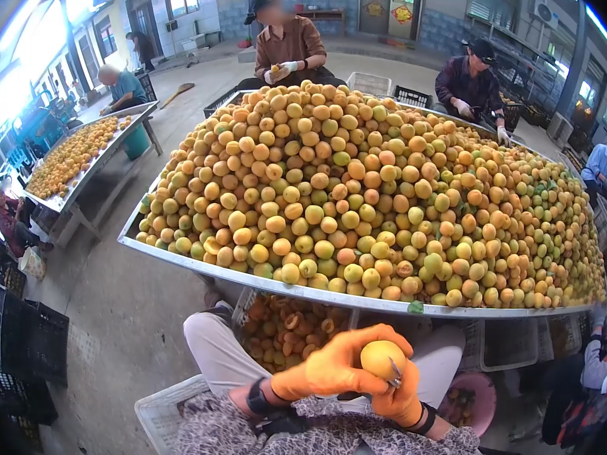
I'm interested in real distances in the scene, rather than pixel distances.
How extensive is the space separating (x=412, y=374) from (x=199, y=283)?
974 mm

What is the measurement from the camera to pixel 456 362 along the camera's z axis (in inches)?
16.19

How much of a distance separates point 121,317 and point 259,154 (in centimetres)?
104.0

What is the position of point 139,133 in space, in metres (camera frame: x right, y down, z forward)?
(-1.247, -0.715, 1.336)

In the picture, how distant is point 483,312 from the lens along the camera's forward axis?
0.414m

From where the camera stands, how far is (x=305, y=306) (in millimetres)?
725

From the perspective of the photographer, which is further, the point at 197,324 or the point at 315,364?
the point at 197,324

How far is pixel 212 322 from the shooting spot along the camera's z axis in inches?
19.05

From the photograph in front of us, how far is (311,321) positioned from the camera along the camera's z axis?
0.695m

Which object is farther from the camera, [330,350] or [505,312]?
[505,312]

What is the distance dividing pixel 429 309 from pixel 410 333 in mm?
386

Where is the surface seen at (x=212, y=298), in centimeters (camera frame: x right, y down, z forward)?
(-37.7, 29.1, 87.9)

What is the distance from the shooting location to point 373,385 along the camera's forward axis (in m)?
0.166

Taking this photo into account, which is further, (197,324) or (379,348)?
(197,324)

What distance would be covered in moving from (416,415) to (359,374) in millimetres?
177

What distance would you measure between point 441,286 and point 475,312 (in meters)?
0.118

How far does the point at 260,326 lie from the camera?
2.197 feet

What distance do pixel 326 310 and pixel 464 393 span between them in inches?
26.87

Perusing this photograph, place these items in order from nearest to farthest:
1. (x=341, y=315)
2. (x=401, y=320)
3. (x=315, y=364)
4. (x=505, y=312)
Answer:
1. (x=315, y=364)
2. (x=505, y=312)
3. (x=341, y=315)
4. (x=401, y=320)

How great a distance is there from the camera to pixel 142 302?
0.881 meters

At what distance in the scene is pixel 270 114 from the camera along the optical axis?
591mm

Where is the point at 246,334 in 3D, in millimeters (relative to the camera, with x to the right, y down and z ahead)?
(-185, 342, 673)

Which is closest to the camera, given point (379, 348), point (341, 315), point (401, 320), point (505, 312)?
point (379, 348)
